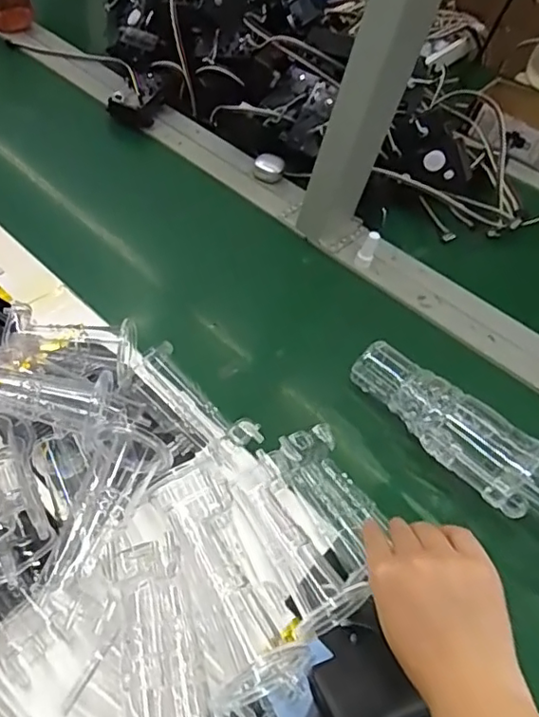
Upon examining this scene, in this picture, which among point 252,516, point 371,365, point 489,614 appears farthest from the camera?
point 371,365

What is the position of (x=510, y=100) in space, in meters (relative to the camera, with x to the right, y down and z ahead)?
(0.388, -0.439, 1.019)

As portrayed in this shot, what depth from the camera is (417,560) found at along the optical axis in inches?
15.74

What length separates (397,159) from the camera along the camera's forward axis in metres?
0.858

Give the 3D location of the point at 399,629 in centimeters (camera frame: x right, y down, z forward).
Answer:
(7.6, 16.8, 38.6)

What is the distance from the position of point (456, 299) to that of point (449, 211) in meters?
0.176

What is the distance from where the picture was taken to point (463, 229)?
86.8 centimetres

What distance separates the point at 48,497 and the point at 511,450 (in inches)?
16.37

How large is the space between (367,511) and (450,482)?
0.137 metres

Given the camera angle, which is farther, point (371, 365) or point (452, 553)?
point (371, 365)

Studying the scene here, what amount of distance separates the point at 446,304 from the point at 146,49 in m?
0.624

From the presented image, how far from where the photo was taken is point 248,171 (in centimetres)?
85.1

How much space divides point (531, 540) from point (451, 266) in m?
0.461

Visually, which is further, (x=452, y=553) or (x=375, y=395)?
(x=375, y=395)

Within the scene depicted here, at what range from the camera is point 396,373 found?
603 mm

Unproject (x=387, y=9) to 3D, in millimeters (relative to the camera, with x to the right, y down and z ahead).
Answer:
(107, -338, 558)

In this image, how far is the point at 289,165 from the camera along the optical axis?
0.858m

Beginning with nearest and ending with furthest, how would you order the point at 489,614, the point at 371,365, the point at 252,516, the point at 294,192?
the point at 489,614
the point at 252,516
the point at 371,365
the point at 294,192

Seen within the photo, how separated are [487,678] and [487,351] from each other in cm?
43.7

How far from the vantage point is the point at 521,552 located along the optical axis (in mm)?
604

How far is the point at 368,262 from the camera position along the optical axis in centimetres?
75.8

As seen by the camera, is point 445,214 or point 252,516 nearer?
point 252,516

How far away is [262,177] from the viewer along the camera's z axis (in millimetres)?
837
